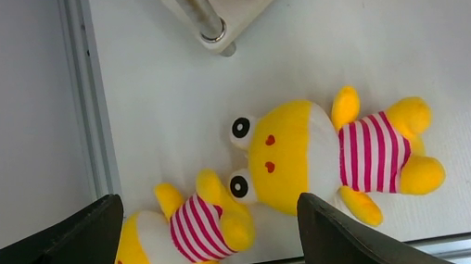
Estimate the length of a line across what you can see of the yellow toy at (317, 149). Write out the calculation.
Physical size: about 20.8 cm
Endpoints: (231, 138), (442, 167)
Size in the image = sqrt((442 - 231)^2 + (167 - 138)^2) = 213 px
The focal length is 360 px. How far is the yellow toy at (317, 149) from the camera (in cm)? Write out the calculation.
Depth = focal length * physical size / size in the image = 360 * 20.8 / 213 = 35.2 cm
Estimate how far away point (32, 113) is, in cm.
48.2
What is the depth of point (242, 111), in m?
0.456
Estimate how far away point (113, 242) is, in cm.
13.7
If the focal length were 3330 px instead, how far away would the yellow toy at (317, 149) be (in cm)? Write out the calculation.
Depth = focal length * physical size / size in the image = 3330 * 20.8 / 213 = 325.2 cm
